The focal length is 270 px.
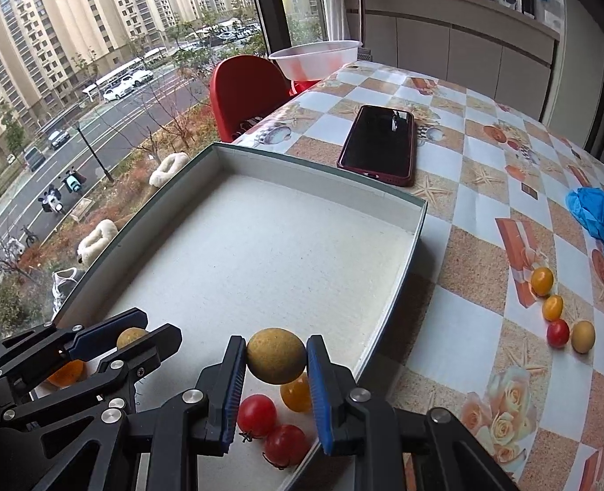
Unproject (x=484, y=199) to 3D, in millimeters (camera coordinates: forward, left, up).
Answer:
(234, -188, 52)

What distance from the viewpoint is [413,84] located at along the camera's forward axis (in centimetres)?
43.1

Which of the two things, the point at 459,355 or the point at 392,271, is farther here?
the point at 392,271

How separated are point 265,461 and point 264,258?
142 millimetres

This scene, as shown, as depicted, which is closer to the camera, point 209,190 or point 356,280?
point 356,280

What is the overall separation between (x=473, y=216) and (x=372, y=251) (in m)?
0.117

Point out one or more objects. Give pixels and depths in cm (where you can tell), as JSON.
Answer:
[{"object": "dark phone", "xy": [379, 143], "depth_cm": 28.4}, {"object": "blue glove", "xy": [602, 221]}, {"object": "orange", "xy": [66, 372]}]

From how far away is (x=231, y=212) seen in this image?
0.785 ft

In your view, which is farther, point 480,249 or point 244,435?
point 480,249

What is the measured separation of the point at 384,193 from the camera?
202mm

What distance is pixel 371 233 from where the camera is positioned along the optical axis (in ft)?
0.696

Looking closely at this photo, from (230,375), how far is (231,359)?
12mm

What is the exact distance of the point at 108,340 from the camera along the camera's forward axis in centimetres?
12.8

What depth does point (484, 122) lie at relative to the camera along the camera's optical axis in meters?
0.341

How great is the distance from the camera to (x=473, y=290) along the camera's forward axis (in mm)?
178

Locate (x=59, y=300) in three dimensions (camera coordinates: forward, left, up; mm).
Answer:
(543, 692, -138)

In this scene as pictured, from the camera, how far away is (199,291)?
191 mm

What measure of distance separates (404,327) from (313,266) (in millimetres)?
78
